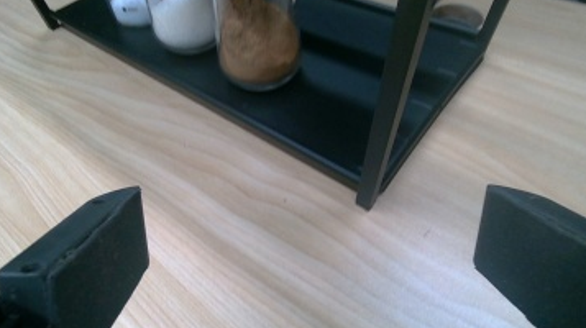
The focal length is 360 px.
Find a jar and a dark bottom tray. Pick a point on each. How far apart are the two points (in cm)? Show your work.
Jar: pixel (256, 33), depth ≈ 24.6 cm
Dark bottom tray: pixel (311, 115), depth ≈ 26.0 cm
Gap in the image plane ≈ 6.7 cm
Depth gap = 26.0 − 24.6 = 1.4 cm
Distance = √(gap in the image plane² + depth gap²) = √(6.7² + 1.4²) = 6.8 cm
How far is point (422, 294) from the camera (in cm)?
18.3
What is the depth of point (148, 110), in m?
0.290
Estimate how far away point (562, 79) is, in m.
0.278
